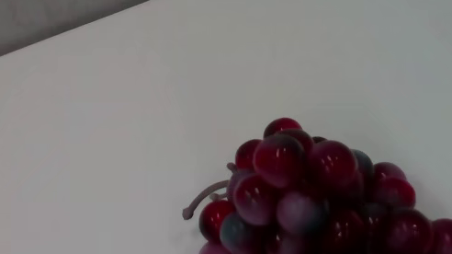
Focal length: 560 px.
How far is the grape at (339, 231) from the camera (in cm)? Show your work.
Physical span ≈ 1.1 cm
Opposite edges: (328, 226), (360, 242)
Span in pixels = √((360 − 328)² + (242 − 226)²) = 36 px
Depth = focal length × physical span ÷ span in pixels = 560 × 1.1 ÷ 36 = 17.1 cm
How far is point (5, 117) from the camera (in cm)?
31.5
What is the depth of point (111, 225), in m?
0.245
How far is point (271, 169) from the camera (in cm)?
17.6
